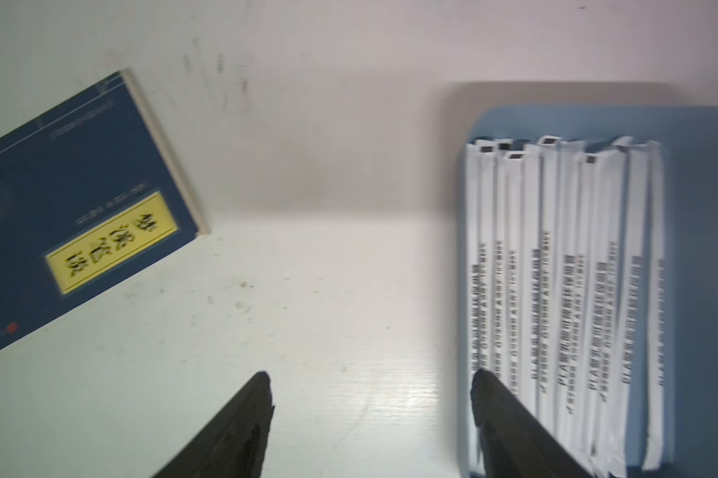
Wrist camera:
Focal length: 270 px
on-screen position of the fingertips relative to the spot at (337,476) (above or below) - above
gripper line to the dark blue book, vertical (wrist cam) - 1.3 centimetres up
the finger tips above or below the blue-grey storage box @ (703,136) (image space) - below
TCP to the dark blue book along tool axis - 12.3 centimetres
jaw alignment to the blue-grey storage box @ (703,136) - 22.5 centimetres to the right; 5.7 centimetres up
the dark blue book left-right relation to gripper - left
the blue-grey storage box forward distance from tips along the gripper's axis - 13.5 centimetres
